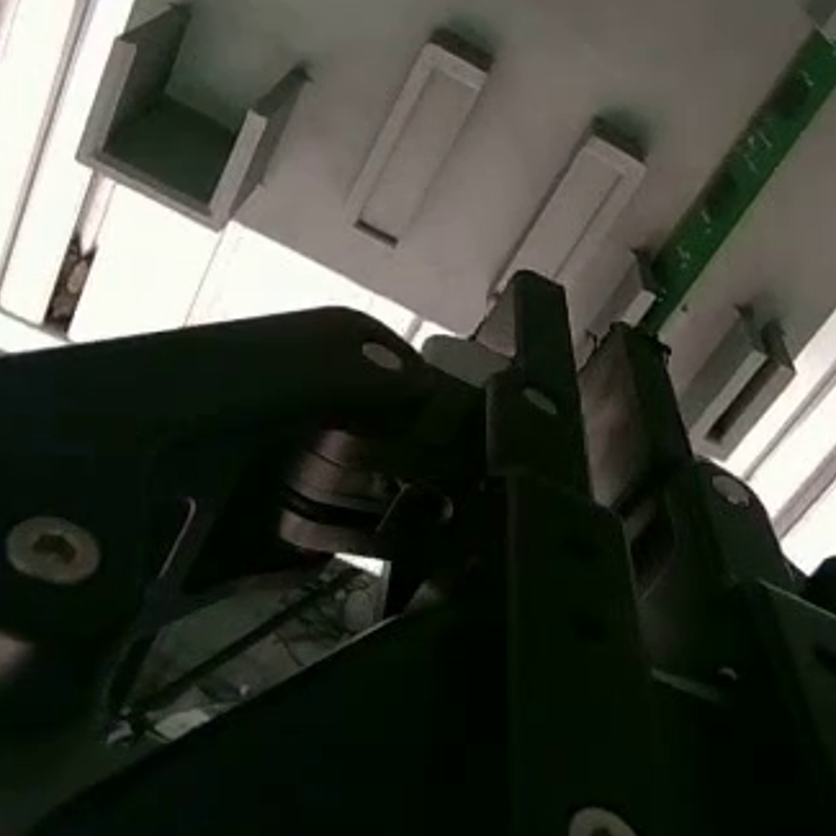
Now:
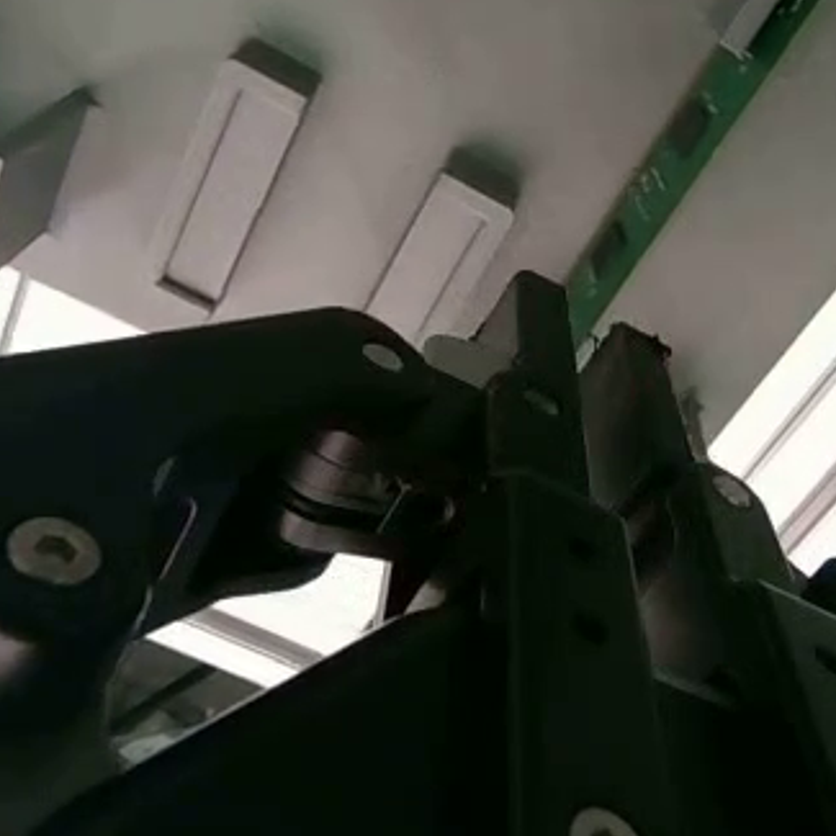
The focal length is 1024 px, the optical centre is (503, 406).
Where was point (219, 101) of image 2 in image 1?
[418, 77]
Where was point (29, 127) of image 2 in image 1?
[271, 96]
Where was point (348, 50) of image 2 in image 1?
[516, 38]
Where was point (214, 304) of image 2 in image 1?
[395, 243]
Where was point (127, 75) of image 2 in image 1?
[338, 57]
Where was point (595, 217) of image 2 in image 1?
[706, 173]
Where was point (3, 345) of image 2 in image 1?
[203, 283]
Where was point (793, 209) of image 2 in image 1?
out of view
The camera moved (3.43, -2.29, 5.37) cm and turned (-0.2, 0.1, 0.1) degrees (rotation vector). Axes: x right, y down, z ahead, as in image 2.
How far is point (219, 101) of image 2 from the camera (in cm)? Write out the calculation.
In image 1: (418, 77)
Lens distortion: small
Corrected for the turn = (418, 77) rotated by (0.2, -0.1, -0.1) degrees = (416, 73)
Parallax in x = 416 - 219 = 197 px
Pixels from centre = 416 - 503 = -87 px
Depth = (focal length × move right - pixels from centre × move ahead) / parallax = (1024 × 3.43 - (-87) × 5.37) / 197 = (3512.32 - (-467.19)) / 197 = 3979.51 / 197 = 20.2 cm
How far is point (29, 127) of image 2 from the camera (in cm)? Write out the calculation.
In image 1: (271, 96)
Lens distortion: small
Corrected for the turn = (271, 96) rotated by (0.2, -0.1, -0.1) degrees = (268, 92)
Parallax in x = 268 - 29 = 239 px
Pixels from centre = 268 - 503 = -235 px
Depth = (focal length × move right - pixels from centre × move ahead) / parallax = (1024 × 3.43 - (-235) × 5.37) / 239 = (3512.32 - (-1261.95)) / 239 = 4774.27 / 239 = 20.0 cm
